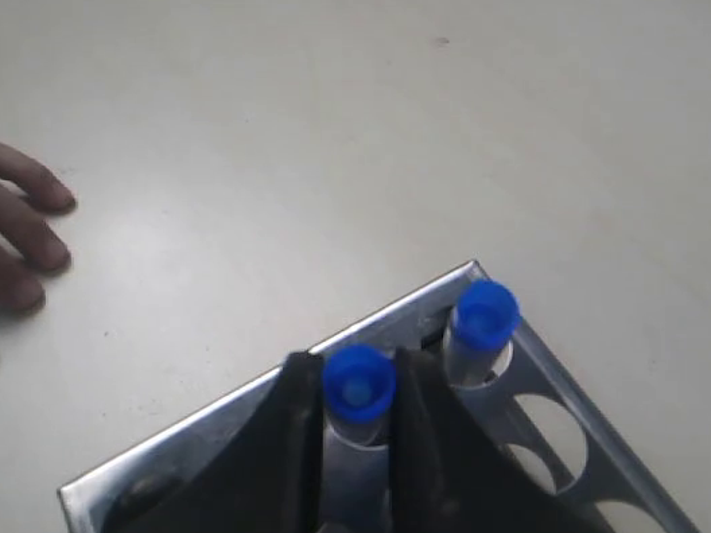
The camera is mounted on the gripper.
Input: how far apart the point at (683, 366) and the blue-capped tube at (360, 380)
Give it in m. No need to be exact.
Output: 0.18 meters
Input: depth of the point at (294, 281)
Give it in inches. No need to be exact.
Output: 11 inches
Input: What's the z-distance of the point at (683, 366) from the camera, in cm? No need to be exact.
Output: 24 centimeters
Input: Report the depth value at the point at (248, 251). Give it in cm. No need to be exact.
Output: 28 centimeters
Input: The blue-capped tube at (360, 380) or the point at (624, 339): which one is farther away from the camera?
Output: the point at (624, 339)
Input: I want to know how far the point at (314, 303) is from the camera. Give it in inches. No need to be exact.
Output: 10 inches
